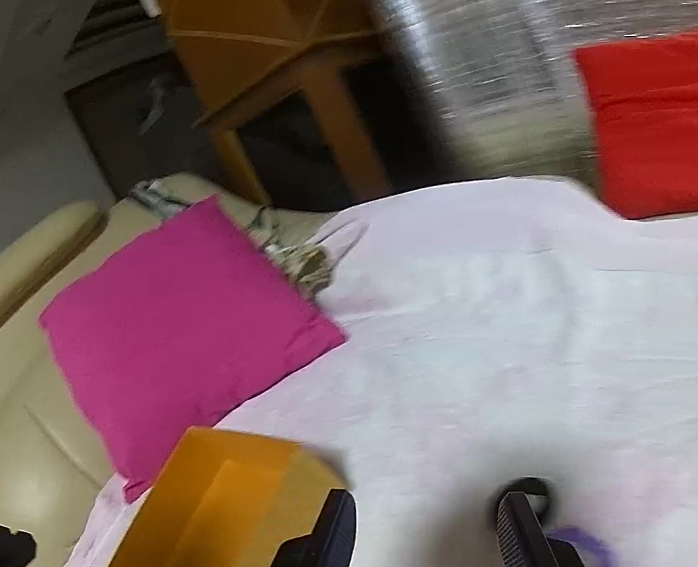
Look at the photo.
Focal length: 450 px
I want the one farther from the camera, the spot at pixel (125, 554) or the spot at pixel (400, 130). spot at pixel (400, 130)
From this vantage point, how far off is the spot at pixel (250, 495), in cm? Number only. 39.1
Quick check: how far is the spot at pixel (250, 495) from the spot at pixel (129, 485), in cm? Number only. 26.2
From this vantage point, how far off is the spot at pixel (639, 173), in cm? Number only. 60.7
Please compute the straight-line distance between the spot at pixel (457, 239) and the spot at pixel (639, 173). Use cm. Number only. 34.3
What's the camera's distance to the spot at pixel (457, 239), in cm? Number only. 61.1
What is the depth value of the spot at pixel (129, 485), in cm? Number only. 52.3
